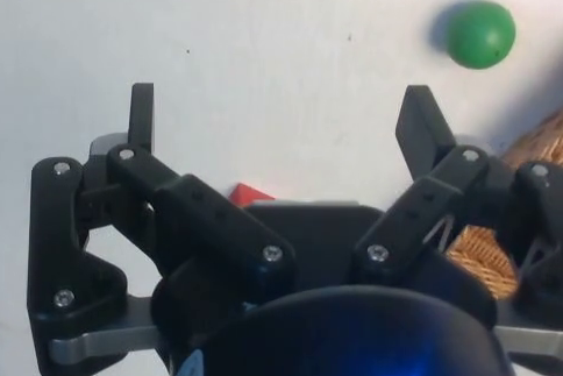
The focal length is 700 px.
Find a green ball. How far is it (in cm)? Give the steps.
Location: (482, 33)
Edges: (480, 0), (480, 69)
Span in pixels = 69 − 0 = 69 px
Physical span ≈ 4.3 cm
Distance from the camera = focal length × physical span ÷ span in pixels = 700 × 4.3 ÷ 69 = 43.6 cm
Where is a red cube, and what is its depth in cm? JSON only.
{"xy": [251, 192], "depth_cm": 57.9}
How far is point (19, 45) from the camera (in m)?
0.508
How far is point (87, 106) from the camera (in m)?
0.538
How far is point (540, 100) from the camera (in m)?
0.525
